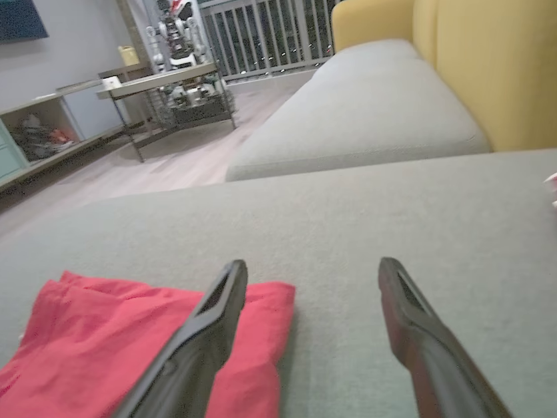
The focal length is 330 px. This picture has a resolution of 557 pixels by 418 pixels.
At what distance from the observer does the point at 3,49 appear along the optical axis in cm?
226.9

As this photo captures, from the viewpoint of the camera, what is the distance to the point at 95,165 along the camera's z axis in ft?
7.896

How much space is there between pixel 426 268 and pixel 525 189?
0.159 metres

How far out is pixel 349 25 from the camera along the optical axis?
2.319 metres

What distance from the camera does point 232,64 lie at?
12.435 feet

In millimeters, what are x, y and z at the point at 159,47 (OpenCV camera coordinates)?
(-961, -1306, 2752)

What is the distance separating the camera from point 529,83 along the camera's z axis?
484mm

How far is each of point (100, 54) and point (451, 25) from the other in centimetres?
295.9

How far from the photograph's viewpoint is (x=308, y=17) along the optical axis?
11.049 ft

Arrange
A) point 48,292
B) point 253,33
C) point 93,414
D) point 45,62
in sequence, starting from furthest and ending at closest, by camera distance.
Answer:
point 253,33
point 45,62
point 48,292
point 93,414

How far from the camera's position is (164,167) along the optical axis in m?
1.973

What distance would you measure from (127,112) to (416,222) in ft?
9.574

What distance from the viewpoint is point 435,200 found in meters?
0.325

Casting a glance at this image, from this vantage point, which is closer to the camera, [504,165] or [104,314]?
[104,314]

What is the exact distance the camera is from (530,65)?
473 mm

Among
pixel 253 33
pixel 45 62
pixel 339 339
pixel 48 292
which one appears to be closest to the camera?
pixel 339 339

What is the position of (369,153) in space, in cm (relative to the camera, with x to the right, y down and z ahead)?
(17.8, -10.9, 63.6)

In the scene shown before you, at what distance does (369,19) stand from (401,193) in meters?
2.332

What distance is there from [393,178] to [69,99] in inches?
101.39

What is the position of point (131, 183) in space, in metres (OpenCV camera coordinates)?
(-0.798, -0.136, 1.874)

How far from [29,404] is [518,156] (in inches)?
20.45

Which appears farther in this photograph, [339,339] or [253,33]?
[253,33]

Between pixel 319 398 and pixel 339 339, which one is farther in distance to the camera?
pixel 339 339
